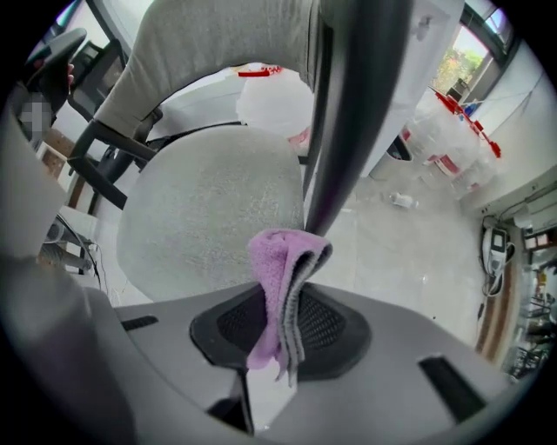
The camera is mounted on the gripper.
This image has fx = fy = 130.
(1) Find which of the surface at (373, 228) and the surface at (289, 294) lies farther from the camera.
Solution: The surface at (373, 228).
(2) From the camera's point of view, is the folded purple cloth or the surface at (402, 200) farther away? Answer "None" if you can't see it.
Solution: The surface at (402, 200).
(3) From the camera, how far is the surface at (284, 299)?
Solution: 8.7 cm.
